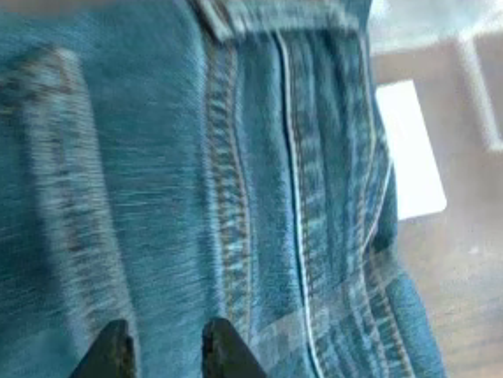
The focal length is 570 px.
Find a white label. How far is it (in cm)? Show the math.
Position in the image: (421, 192)
Endpoints: (399, 83), (423, 215)
Apparent size = √((423 − 399)² + (215 − 83)²) = 134 px
Actual size ≈ 7.7 cm
Distance from the camera = focal length × actual size ÷ apparent size = 570 × 7.7 ÷ 134 = 32.8 cm
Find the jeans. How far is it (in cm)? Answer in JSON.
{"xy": [115, 157], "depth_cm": 17.5}
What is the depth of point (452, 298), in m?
0.315
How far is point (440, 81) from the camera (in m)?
0.337
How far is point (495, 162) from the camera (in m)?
0.333
